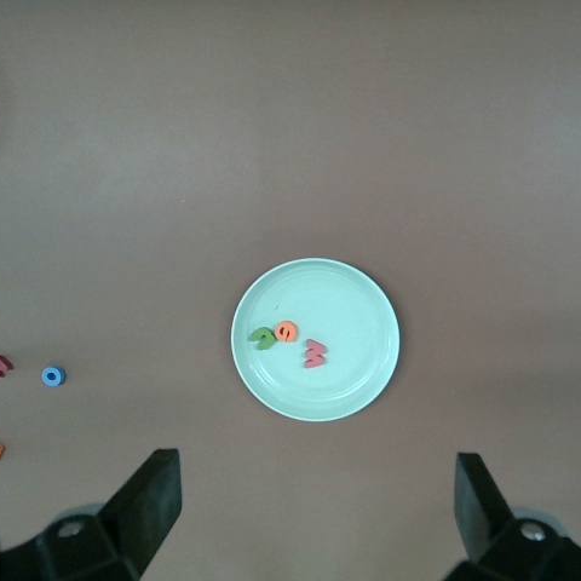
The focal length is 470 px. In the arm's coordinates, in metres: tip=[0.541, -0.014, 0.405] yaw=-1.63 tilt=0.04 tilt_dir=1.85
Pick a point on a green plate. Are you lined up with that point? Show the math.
Green plate: pixel (351, 291)
Spot straight below the gripper: (352, 299)
Gap right in the image ~ -0.002 m
Gap up in the image ~ 0.010 m
Image right, in the arm's axes = (cos(yaw), sin(yaw)) = (cos(-1.63), sin(-1.63)) = (-0.059, -0.998)
Image up, in the arm's axes = (-sin(yaw), cos(yaw)) = (0.998, -0.059)
Move = gap right * image right + gap up * image up = -0.002 * (-0.059, -0.998) + 0.010 * (0.998, -0.059) = (0.010, 0.001) m
New position = tip + move = (0.541, -0.014) + (0.010, 0.001) = (0.551, -0.013) m
Distance to move = sqrt(0.010**2 + 0.001**2) = 0.010 m
Lined up (within 0.02 m)? 0.010 < 0.02, so yes
